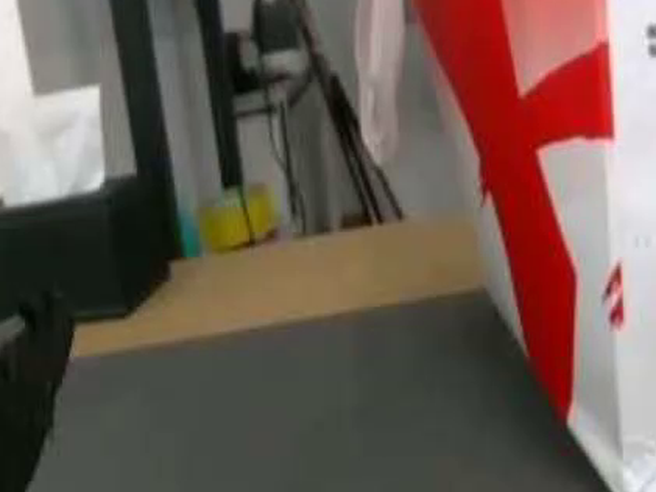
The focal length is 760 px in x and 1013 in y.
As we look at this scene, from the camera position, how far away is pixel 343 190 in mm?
3394

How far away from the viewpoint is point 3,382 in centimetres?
10.0

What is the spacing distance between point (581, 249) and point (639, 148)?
4.2cm

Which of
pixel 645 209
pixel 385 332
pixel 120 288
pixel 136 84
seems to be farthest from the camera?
pixel 136 84

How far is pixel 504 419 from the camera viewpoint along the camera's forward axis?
45.6cm

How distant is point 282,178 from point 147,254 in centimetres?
136.3

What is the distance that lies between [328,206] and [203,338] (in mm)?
2630

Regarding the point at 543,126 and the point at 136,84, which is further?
the point at 136,84

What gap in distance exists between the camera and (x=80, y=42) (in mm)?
1061

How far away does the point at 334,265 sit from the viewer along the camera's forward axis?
0.794 meters

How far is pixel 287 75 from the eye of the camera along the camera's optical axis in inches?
102.31

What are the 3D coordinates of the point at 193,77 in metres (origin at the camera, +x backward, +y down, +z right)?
(-1.465, -0.240, -0.256)

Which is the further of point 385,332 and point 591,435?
point 385,332

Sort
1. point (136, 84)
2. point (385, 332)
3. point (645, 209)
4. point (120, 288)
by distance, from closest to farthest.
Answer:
point (645, 209)
point (385, 332)
point (120, 288)
point (136, 84)

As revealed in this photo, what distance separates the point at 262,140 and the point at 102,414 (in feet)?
5.153

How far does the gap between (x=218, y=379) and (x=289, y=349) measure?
0.201ft

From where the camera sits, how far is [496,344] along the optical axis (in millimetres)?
548

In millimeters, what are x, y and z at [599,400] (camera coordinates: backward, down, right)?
(-357, 56, 129)

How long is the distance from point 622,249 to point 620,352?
0.036 metres

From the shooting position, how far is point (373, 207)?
127.14 inches

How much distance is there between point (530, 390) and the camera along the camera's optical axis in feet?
1.574

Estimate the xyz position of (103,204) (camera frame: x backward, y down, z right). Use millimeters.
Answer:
(-750, -30, -222)

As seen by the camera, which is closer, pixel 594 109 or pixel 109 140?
pixel 594 109
